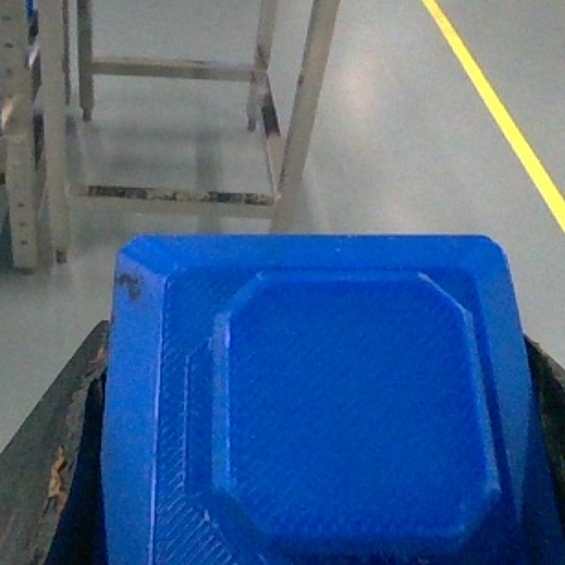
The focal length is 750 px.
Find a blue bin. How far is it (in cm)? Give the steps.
Pixel: (324, 429)
Opposite edges: (105, 421), (540, 421)
Span in pixels = 540 − 105 = 435 px
Actual span ≈ 4.4 cm
Distance = focal length × actual span / span in pixels = 750 × 4.4 / 435 = 7.6 cm
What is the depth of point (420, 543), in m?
0.069
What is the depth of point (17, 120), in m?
1.331
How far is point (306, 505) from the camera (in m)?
0.068
